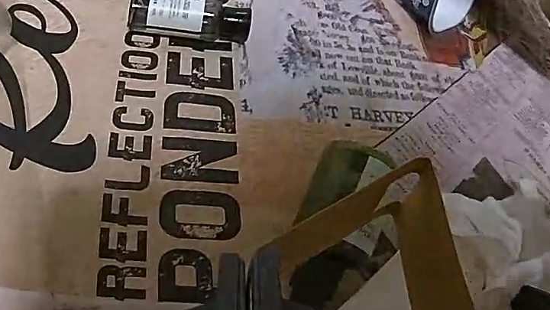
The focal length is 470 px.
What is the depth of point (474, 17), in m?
0.385
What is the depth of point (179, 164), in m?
0.242
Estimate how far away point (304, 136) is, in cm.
27.0
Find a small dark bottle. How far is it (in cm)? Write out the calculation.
Pixel: (171, 14)
Endpoints: (130, 6), (250, 25)
Span in the image = √((250 − 130)² + (25 − 6)²) = 121 px
True span ≈ 7.5 cm
Distance from the camera = focal length × true span / span in the image = 470 × 7.5 / 121 = 29.1 cm
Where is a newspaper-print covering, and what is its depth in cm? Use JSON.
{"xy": [86, 179], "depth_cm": 22.5}
